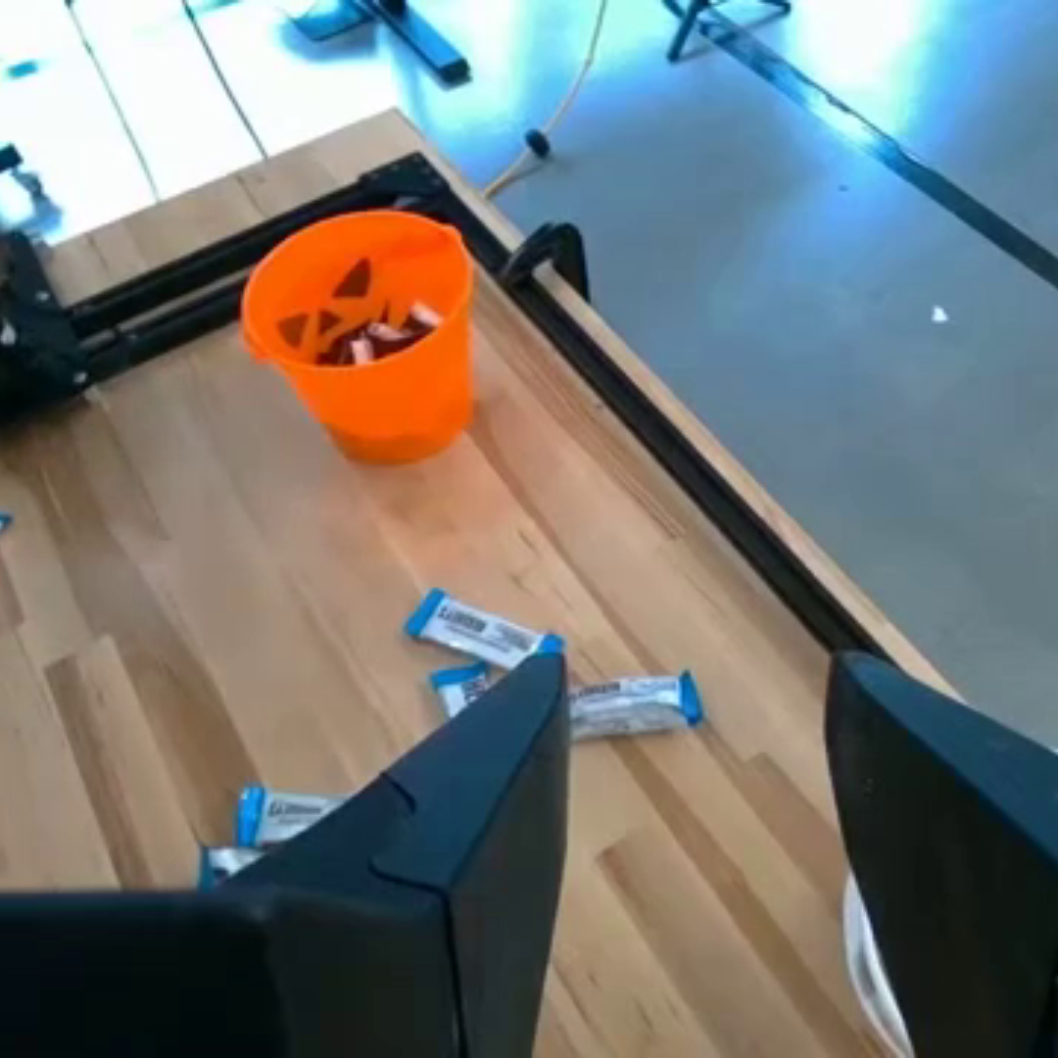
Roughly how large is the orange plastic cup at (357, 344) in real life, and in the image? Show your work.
Real size ≈ 16.8 cm
Edge pixels: (357, 213), (357, 456)
Size in the image = 456 - 213 = 243 px
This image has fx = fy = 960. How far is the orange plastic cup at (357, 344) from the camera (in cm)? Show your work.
Depth = focal length * real size / size in the image = 960 * 16.8 / 243 = 66.4 cm
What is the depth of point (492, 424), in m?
0.691
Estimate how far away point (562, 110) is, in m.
2.386
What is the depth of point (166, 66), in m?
2.523
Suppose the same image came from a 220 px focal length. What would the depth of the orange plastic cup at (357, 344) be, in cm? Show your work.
Depth = focal length * real size / size in the image = 220 * 16.8 / 243 = 15.2 cm
